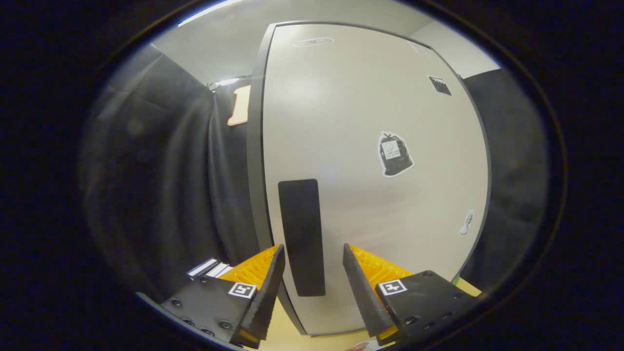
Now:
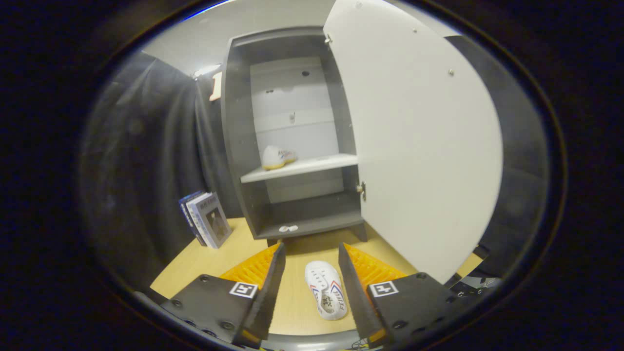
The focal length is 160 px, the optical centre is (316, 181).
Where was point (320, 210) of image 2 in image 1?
hidden
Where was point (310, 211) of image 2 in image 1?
hidden
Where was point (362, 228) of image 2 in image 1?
hidden
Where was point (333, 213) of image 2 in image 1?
hidden
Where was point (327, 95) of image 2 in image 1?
hidden
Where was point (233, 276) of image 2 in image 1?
on the gripper
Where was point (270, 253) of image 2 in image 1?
on the gripper
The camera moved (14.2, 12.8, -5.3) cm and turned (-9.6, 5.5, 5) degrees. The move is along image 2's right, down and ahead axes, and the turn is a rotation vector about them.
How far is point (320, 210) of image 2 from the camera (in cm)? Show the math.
Match in image 1: hidden, so can't triangulate
Depth: about 54.0 cm
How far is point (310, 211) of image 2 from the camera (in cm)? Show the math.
Match in image 1: hidden, so can't triangulate
Depth: about 53.6 cm
